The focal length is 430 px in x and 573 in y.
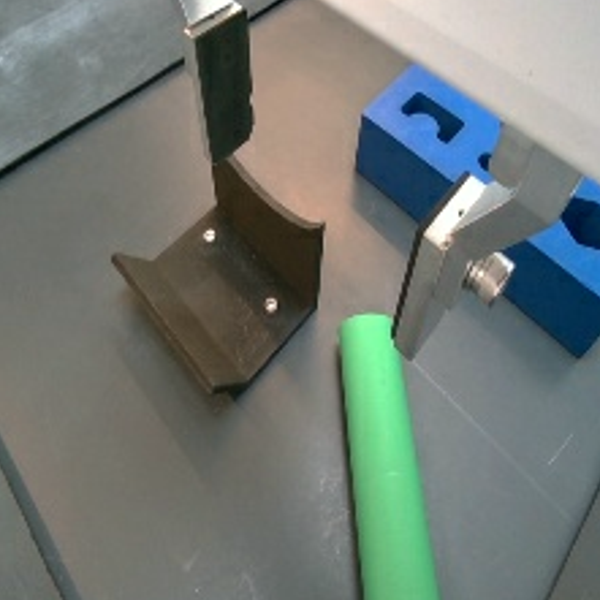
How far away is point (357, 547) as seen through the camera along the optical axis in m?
0.267

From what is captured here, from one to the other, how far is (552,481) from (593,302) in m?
0.099

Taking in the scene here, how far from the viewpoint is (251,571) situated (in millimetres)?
259

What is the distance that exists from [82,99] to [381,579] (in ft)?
1.413

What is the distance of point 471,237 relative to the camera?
10.3 centimetres

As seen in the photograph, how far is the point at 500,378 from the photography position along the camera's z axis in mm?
322

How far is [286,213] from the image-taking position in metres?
0.308

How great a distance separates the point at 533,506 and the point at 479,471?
0.120 feet

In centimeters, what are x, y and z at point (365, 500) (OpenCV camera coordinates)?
(3.9, 9.2, 25.7)

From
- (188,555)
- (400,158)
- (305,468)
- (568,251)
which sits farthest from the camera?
(400,158)

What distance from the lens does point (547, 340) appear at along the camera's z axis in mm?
338

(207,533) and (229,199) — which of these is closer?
(207,533)

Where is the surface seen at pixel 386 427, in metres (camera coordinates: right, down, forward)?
(0.055, 0.061, 0.271)

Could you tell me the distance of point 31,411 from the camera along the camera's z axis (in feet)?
0.983

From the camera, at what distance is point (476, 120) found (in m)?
0.377

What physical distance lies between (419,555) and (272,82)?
0.389 meters

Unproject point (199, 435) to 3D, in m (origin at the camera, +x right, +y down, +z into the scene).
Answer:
(-0.071, 0.072, 0.296)

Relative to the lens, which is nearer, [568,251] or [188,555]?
[188,555]

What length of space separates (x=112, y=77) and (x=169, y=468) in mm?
328

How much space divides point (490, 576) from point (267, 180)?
30.0 cm

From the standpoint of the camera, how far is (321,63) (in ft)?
1.623

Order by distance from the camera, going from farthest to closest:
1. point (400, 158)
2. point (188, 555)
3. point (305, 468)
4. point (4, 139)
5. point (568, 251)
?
point (4, 139) → point (400, 158) → point (568, 251) → point (305, 468) → point (188, 555)
